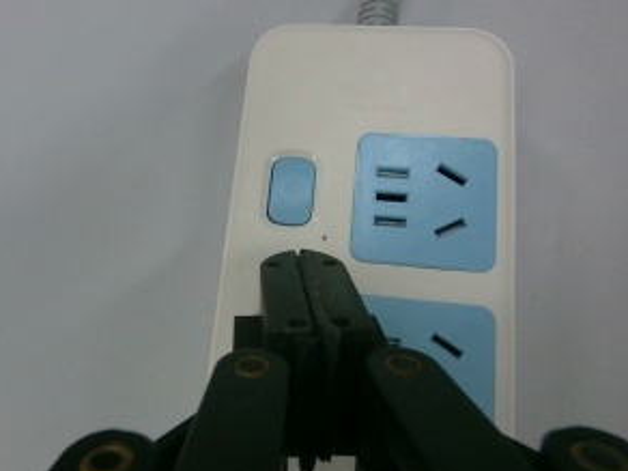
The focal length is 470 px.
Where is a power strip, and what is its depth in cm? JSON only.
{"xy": [373, 186], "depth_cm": 11.9}
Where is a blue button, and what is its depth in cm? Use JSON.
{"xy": [289, 203], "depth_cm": 12.1}
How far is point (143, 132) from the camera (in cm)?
16.4
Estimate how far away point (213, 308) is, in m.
0.15
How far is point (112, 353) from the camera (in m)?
0.15
